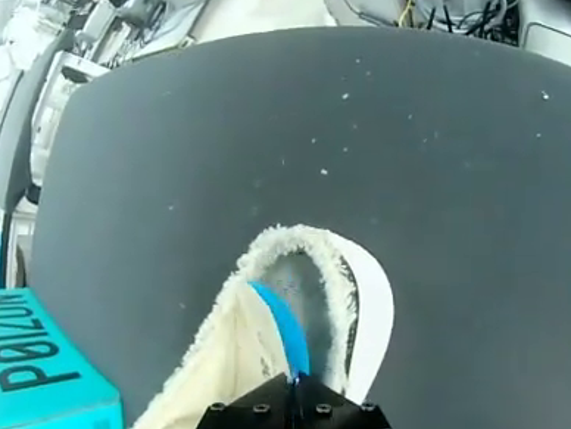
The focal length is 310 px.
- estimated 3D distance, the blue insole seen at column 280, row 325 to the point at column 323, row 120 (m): 0.129
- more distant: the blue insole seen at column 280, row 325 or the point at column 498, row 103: point at column 498, row 103
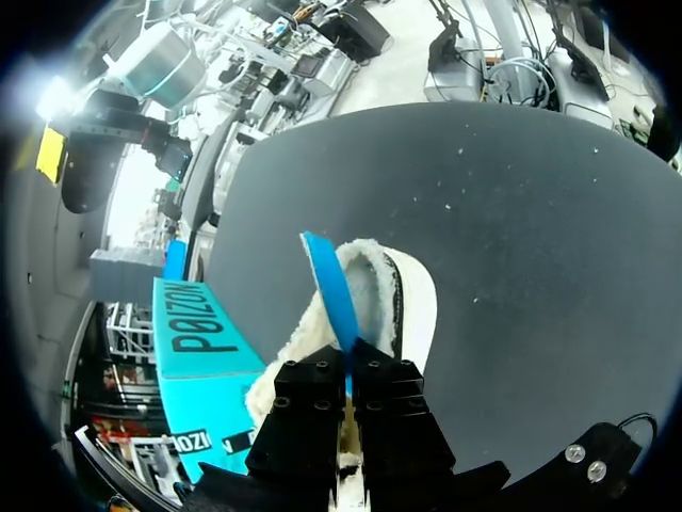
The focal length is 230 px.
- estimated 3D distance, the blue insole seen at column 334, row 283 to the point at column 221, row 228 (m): 0.509
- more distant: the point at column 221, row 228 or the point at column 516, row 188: point at column 221, row 228
